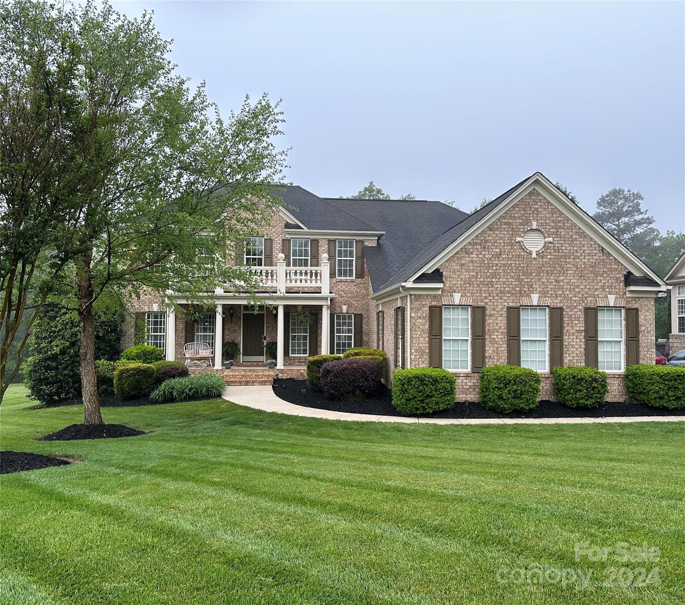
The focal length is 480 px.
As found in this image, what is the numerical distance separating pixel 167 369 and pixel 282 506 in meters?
13.5

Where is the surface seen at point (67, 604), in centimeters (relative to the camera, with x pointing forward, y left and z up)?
(312, 179, -197)

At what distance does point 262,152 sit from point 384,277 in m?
9.43

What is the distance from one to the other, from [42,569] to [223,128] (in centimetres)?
942

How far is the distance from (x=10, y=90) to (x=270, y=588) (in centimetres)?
633

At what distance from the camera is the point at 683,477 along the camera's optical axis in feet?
20.0

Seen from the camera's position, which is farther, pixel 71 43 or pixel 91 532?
pixel 71 43

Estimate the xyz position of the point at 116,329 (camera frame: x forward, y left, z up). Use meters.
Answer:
(20.36, 9.64, -1.15)

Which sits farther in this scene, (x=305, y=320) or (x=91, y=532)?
(x=305, y=320)

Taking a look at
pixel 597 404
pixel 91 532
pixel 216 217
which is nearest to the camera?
pixel 91 532

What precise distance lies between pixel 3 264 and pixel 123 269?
586 centimetres

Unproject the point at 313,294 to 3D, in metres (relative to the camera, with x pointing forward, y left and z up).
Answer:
(19.69, 1.21, 0.32)

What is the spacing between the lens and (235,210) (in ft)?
37.3

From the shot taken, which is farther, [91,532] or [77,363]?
[77,363]

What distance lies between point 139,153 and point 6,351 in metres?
5.72

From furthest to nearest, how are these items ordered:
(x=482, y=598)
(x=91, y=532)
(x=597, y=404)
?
(x=597, y=404) → (x=91, y=532) → (x=482, y=598)

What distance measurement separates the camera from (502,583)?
131 inches

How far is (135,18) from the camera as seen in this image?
32.6 ft

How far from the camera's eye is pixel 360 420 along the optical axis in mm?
11930

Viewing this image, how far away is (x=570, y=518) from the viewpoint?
14.7ft

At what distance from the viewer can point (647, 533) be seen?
4.15 metres

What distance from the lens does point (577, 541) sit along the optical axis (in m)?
3.95

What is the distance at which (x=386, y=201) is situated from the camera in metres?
26.3
